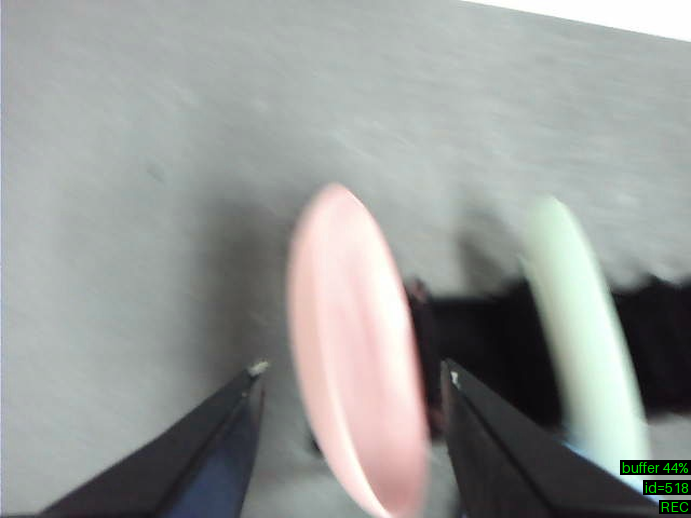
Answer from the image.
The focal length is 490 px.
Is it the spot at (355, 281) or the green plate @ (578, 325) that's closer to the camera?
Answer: The green plate @ (578, 325).
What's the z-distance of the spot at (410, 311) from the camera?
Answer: 14.7 inches.
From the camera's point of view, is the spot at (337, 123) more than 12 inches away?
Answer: Yes.
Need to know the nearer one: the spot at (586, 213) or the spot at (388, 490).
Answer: The spot at (388, 490).
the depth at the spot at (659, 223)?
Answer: 21.6 inches.
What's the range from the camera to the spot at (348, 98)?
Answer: 20.3 inches.
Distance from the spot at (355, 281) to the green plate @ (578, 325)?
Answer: 5.1 inches.
